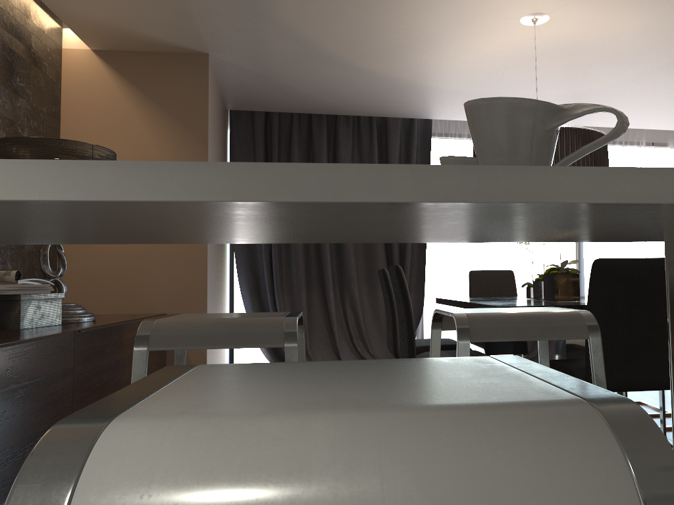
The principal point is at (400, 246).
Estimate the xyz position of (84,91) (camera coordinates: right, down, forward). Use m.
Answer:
(-2.15, -1.06, 3.95)

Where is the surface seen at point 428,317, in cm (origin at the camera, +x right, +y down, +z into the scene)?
(29, 75, 610)

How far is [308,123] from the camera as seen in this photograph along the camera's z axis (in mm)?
5815

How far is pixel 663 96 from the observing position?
5.17 metres

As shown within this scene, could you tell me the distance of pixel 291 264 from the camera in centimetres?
558

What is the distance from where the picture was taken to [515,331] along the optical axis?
52.9 inches

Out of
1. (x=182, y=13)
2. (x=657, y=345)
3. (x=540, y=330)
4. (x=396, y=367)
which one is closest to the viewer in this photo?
(x=396, y=367)

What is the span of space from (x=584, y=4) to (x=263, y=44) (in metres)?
2.08

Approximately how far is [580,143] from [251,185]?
9.42 feet

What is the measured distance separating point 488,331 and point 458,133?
17.0 ft

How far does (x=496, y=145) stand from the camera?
30.2 inches

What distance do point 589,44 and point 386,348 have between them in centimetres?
338

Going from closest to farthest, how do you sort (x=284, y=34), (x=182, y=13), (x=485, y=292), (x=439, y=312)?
(x=439, y=312)
(x=182, y=13)
(x=284, y=34)
(x=485, y=292)

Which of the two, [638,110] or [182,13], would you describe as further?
[638,110]

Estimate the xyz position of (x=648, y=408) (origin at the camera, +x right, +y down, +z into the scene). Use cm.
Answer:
(168, 110, 392)

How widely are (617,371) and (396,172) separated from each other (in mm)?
2112

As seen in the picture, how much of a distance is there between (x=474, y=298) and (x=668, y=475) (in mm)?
3564

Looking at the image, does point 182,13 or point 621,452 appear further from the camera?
point 182,13

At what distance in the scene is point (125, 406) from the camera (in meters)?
0.36

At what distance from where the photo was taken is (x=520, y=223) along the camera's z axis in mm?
856

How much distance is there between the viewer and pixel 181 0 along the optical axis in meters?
3.30

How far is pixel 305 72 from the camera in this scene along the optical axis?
445cm

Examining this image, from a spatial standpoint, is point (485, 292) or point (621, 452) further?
point (485, 292)
